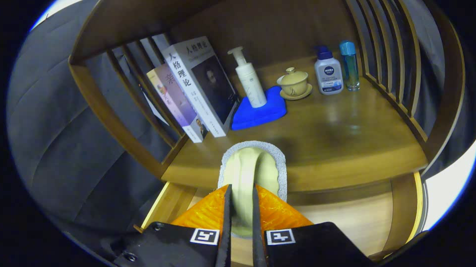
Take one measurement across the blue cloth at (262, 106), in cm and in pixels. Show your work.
Actual size ≈ 13.4 cm
Edge pixels: (233, 118), (283, 99)
Size in the image = √((283 - 233)² + (118 - 99)²) = 53 px
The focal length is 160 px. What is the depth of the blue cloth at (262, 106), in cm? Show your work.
Distance = focal length · actual size / size in the image = 160 · 13.4 / 53 = 40.5 cm
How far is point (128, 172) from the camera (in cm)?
68.3
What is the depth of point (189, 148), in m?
0.402
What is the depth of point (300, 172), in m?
0.233
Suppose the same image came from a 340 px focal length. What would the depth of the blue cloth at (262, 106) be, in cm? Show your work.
Distance = focal length · actual size / size in the image = 340 · 13.4 / 53 = 86.0 cm
